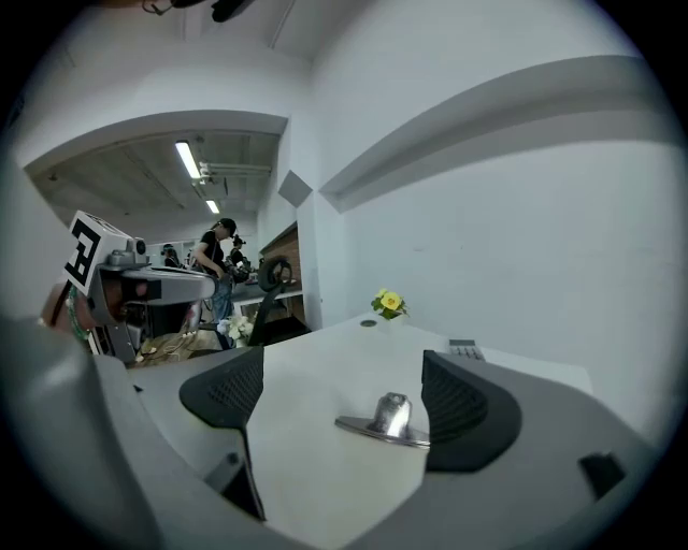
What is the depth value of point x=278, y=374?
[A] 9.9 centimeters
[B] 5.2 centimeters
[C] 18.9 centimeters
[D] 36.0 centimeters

[D]

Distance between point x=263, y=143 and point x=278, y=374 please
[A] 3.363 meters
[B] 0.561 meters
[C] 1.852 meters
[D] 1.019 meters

[A]

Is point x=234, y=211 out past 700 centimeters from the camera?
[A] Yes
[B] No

[B]

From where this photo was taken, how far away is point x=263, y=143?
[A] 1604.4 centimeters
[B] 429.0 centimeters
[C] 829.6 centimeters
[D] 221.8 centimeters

[D]

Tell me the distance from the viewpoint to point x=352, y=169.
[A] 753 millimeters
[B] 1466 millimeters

[A]

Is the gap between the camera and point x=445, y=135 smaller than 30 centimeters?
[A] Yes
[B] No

[B]

